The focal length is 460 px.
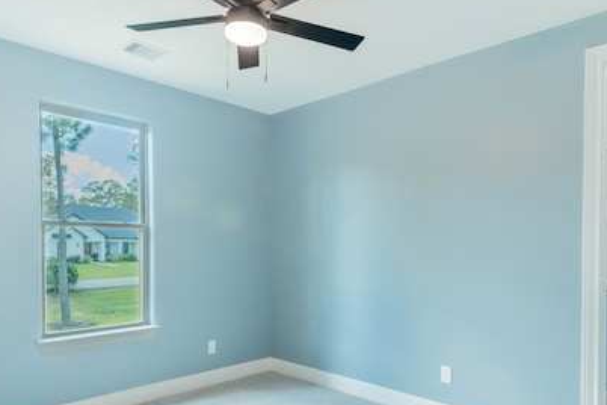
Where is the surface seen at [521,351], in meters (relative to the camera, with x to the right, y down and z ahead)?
(1.38, 0.96, 2.98)

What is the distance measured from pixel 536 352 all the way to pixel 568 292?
1.41 ft

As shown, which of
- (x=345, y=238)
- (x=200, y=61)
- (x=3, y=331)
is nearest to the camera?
(x=3, y=331)

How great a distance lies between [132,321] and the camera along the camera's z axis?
360 cm

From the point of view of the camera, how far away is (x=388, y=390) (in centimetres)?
360

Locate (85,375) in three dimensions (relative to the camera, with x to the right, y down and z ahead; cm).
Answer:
(-161, 127, 319)

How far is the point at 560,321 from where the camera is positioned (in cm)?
285

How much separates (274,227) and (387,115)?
5.24 ft

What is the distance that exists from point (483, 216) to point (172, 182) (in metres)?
2.45

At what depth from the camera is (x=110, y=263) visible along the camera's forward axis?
139 inches

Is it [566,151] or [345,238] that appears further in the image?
[345,238]

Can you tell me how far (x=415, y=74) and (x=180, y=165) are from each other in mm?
2042

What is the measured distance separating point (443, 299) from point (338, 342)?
3.50 feet

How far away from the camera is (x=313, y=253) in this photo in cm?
426

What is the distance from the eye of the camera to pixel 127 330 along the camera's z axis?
11.3ft

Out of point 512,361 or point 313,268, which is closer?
point 512,361

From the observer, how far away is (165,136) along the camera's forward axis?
383cm

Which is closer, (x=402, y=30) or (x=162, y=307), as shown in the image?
(x=402, y=30)

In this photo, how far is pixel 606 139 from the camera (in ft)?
9.19

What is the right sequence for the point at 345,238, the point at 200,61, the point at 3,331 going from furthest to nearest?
the point at 345,238 → the point at 200,61 → the point at 3,331

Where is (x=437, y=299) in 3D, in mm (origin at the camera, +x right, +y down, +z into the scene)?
(967, 719, 3393)

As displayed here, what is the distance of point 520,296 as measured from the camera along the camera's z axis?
3016mm

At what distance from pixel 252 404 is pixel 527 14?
10.6 ft
